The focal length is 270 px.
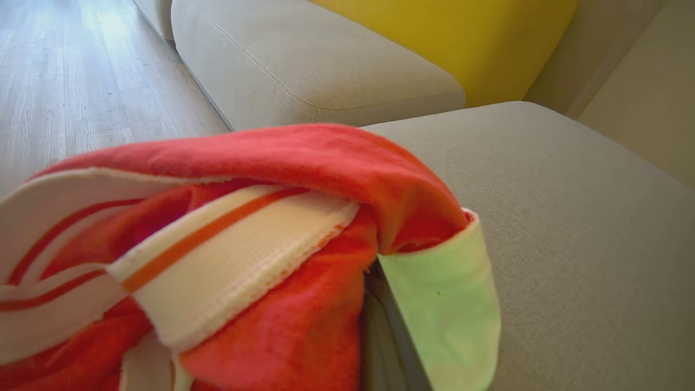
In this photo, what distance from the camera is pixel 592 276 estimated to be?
270mm

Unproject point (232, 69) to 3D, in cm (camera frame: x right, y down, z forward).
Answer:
(-30.0, -33.2, 70.6)

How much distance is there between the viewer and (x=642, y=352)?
215 mm

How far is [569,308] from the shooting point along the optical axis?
238 millimetres

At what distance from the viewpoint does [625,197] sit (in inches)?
15.79

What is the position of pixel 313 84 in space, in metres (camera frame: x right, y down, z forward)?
(-0.067, -0.225, 0.550)

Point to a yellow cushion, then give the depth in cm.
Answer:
[461, 37], 73.1 cm

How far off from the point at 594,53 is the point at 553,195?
65.7 centimetres

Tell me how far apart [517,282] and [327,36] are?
30.90 inches

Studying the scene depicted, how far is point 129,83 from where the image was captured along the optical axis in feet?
3.666

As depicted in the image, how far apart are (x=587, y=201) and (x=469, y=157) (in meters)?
0.170

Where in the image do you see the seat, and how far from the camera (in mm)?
(569, 245), 300 mm

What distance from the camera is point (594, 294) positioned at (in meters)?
0.253

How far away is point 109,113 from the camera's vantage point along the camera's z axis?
95.3 cm

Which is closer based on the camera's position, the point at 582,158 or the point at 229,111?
the point at 582,158

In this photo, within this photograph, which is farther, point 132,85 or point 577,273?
point 132,85

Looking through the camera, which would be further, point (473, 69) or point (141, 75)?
point (141, 75)

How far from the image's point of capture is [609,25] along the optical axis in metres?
0.672

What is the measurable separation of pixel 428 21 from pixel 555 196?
0.669 meters
